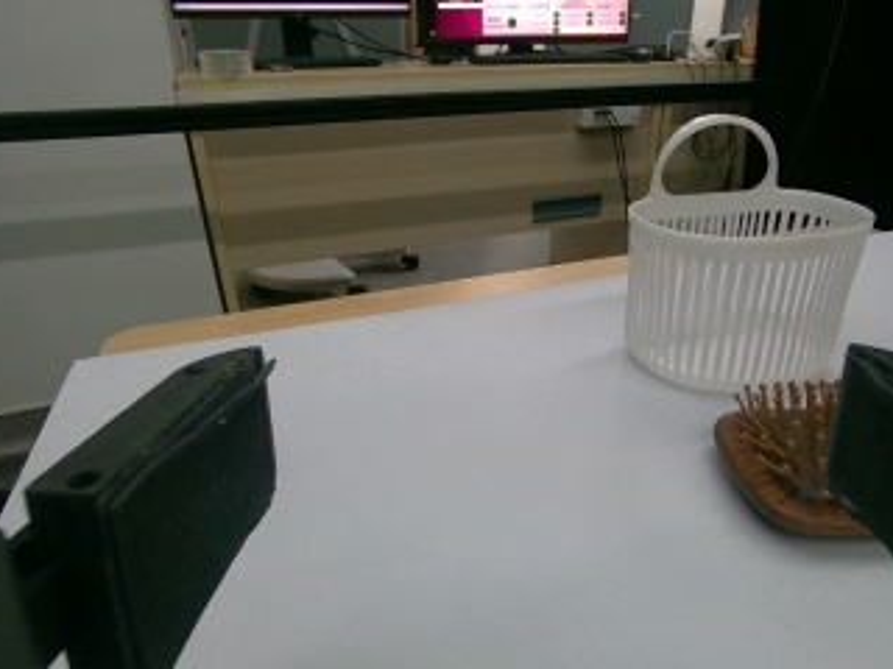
Would the gripper, opening to 300 millimetres, be too small for the basket at pixel [746, 255]?
a) No
b) Yes
=> a) No
relative to the basket at pixel [746, 255], is the wooden hairbrush down or up in the photo
a) down
b) up
=> a) down
